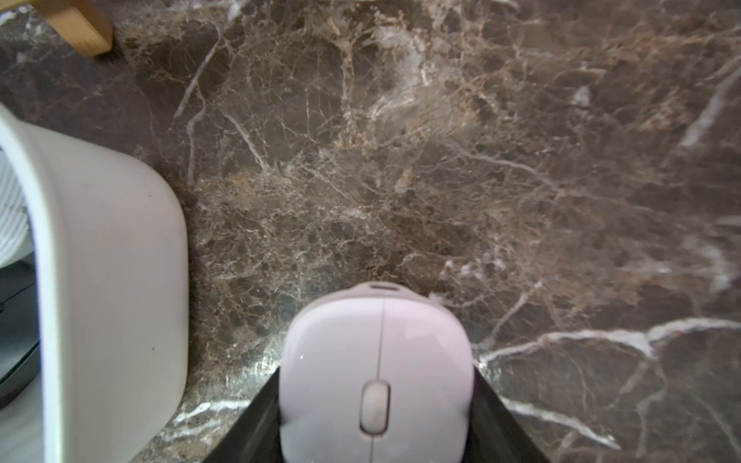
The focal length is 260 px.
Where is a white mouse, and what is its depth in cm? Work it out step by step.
Position in the image: (376, 378)
Edges: (280, 372), (473, 372)
Size in the image = 473 − 280 = 193 px
True size ≈ 5.5 cm
Depth = focal length × true size ÷ size in the image = 260 × 5.5 ÷ 193 = 7.4 cm
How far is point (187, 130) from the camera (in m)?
0.140
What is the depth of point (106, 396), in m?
0.090
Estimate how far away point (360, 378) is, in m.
0.072
